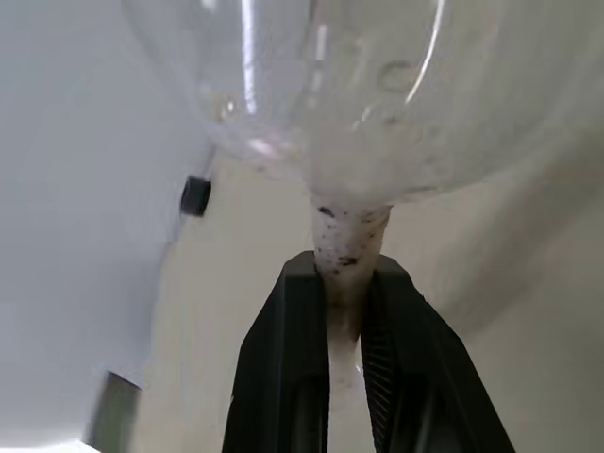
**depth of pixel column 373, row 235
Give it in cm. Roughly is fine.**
7cm.

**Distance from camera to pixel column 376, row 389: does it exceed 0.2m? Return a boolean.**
False

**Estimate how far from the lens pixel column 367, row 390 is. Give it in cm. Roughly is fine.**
8cm.

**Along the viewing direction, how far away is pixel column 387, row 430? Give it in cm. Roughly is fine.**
7cm.

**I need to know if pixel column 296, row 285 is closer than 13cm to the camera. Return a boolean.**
True

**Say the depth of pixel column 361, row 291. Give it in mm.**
77mm.

